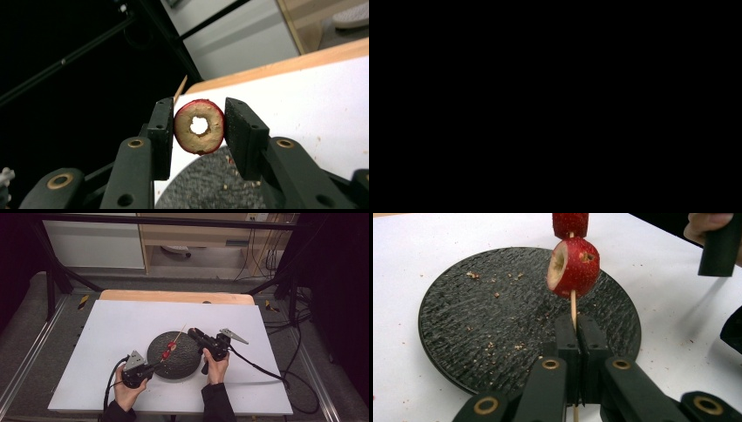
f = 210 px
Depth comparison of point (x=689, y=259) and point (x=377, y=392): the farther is point (x=689, y=259).
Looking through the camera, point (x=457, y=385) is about 13.4 cm away.
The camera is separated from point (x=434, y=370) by 16.1 cm.
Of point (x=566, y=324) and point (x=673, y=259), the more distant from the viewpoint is point (x=673, y=259).
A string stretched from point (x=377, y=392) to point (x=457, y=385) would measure 6.5 cm.
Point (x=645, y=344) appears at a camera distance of 21.9 cm.
